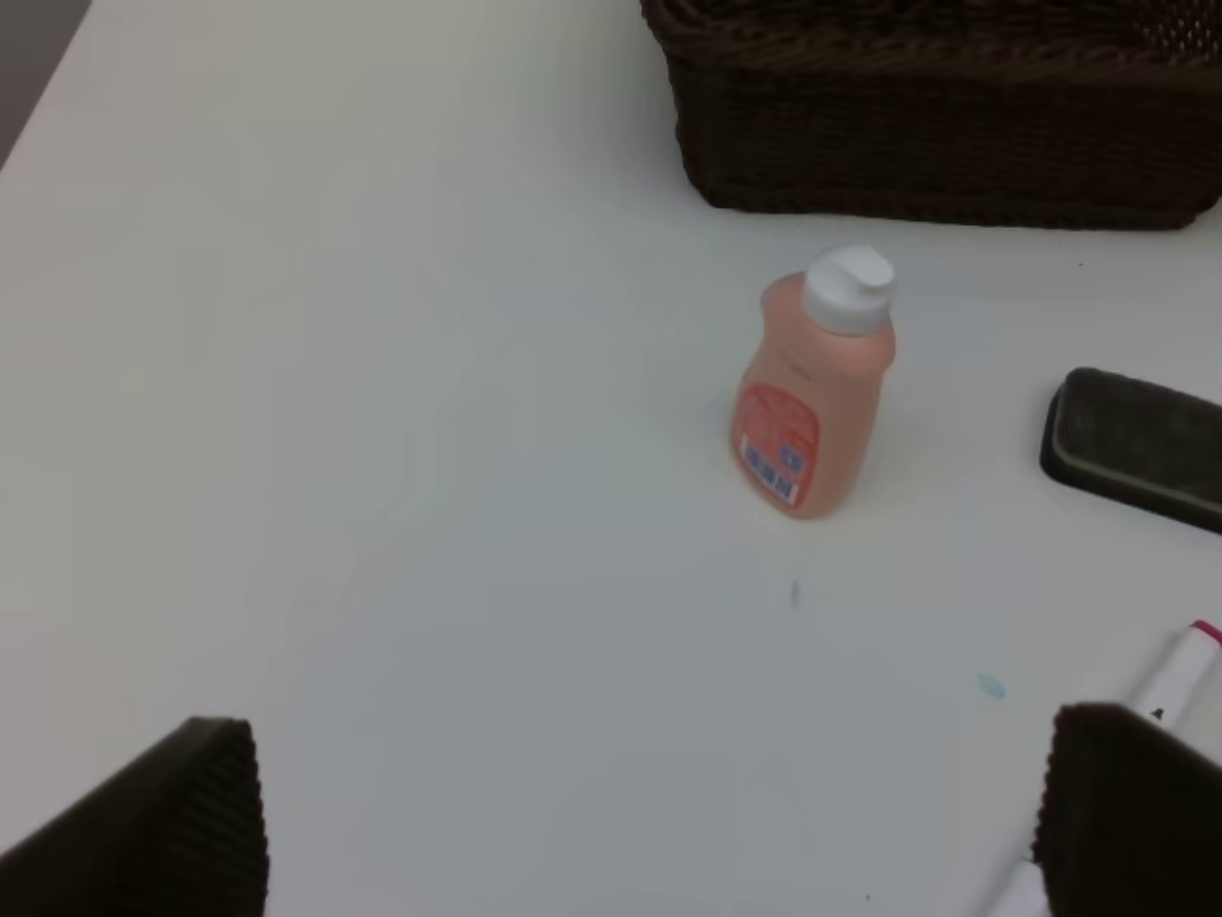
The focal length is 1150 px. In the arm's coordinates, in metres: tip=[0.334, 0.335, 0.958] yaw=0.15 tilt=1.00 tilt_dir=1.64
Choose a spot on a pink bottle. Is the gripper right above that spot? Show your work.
Pink bottle: pixel (816, 388)
Going straight down, the gripper lands: below the image
Offset right in the image ≈ 0.081 m
Offset up in the image ≈ 0.179 m
Image right, in the arm's axes = (cos(yaw), sin(yaw)) = (cos(0.15), sin(0.15)) = (0.989, 0.149)
Image up, in the arm's axes = (-sin(yaw), cos(yaw)) = (-0.149, 0.989)
Move = offset right × image right + offset up × image up = 0.081 × (0.989, 0.149) + 0.179 × (-0.149, 0.989) = (0.053, 0.189) m
Goal = tip + move = (0.334, 0.335) + (0.053, 0.189) = (0.387, 0.524) m
Length of the move = √(0.053² + 0.189²) = 0.196 m
Lined up (within 0.02 m)? 0.196 ≥ 0.02, so no
